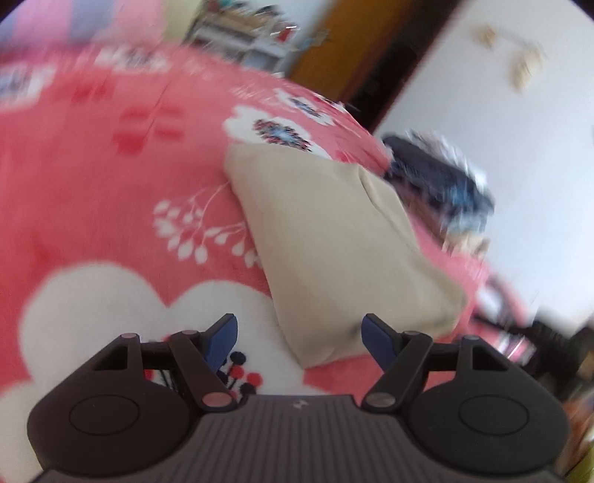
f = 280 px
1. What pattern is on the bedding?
It has flowers, leafy sprigs and large pale shapes on a pinkish-red background.
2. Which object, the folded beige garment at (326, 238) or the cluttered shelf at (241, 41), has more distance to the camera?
the cluttered shelf
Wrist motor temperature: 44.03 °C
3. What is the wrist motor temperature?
44.03 °C
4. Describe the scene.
A folded beige garment lies on a bed covered in pink floral fabric, with dark gripper fingers in the foreground. A stack of folded clothes sits by the white wall on the right. A cluttered shelf and a brown door are blurred in the background.
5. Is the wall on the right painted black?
No, it's white.
